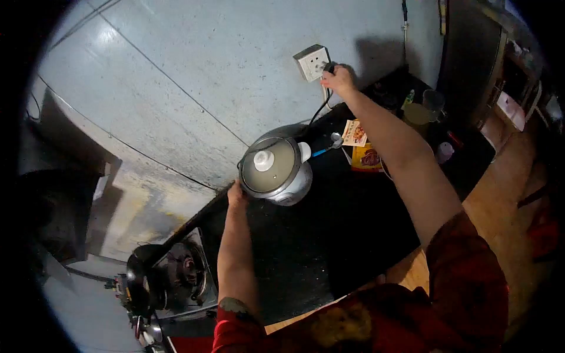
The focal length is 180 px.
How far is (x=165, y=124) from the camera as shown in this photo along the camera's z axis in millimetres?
387

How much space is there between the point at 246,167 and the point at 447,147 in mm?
635

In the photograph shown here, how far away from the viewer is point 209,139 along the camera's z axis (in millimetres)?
513

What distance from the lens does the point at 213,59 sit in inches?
13.21

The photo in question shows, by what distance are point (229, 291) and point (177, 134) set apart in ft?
1.408

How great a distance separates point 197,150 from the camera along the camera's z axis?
513 millimetres

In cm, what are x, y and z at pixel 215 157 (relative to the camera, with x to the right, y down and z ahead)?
(-26.7, -6.1, 57.5)

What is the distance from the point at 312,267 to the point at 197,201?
534mm

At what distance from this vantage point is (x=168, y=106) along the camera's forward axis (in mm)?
357

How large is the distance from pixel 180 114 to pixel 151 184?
0.295 metres

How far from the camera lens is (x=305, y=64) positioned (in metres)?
0.420

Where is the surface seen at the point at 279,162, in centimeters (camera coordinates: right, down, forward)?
(-4.1, -3.6, 49.5)

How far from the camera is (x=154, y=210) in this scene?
579mm

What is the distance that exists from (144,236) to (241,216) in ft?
2.212

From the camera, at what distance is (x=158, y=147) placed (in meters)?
0.419

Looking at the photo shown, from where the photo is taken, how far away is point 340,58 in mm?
477

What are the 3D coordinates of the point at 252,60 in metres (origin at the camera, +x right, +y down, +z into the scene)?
(-0.105, -0.291, 0.386)

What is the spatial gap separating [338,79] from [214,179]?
551 mm
